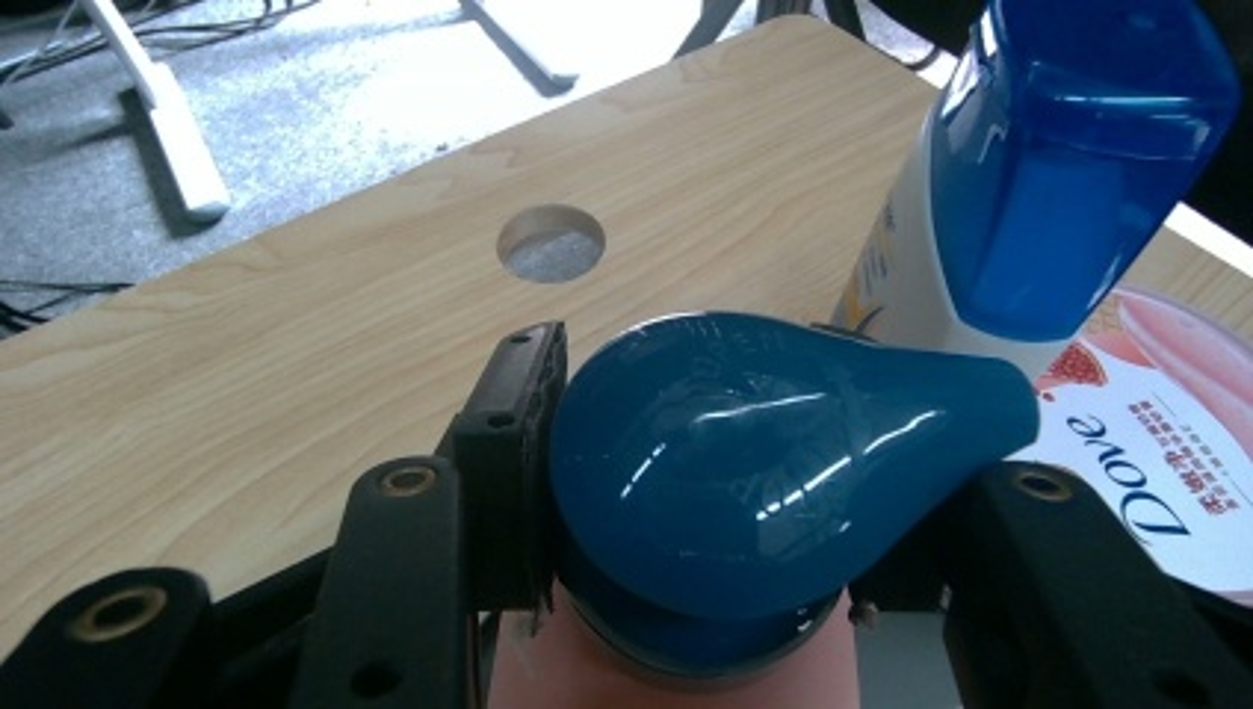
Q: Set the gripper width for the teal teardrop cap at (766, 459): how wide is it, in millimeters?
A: 49 mm
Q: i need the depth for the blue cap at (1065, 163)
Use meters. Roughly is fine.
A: 0.09 m
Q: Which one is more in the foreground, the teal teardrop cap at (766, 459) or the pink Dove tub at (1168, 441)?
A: The teal teardrop cap
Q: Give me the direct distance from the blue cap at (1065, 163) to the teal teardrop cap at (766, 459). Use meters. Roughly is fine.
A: 0.06 m
